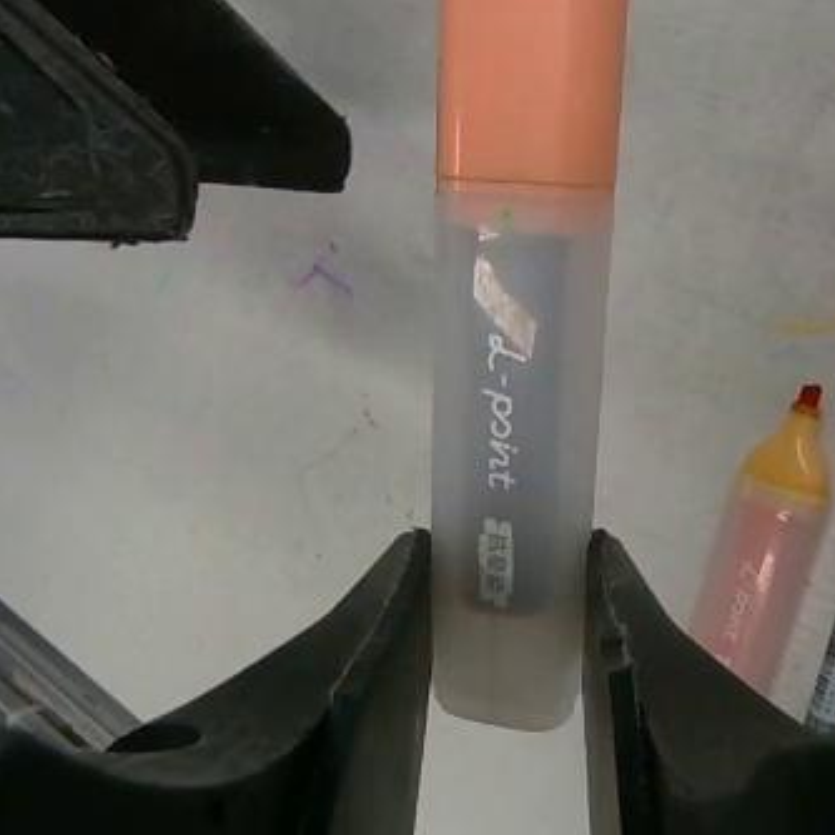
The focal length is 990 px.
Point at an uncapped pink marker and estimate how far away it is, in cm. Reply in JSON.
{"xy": [763, 560], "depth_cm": 24.1}
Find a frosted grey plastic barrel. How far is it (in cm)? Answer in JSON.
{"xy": [500, 435], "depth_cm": 13.2}
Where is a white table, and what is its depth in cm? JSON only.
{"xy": [129, 409], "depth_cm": 37.1}
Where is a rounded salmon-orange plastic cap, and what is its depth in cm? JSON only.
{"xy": [535, 8], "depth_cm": 11.5}
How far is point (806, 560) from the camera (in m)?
0.242
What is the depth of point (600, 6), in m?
0.116
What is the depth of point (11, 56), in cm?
12.6
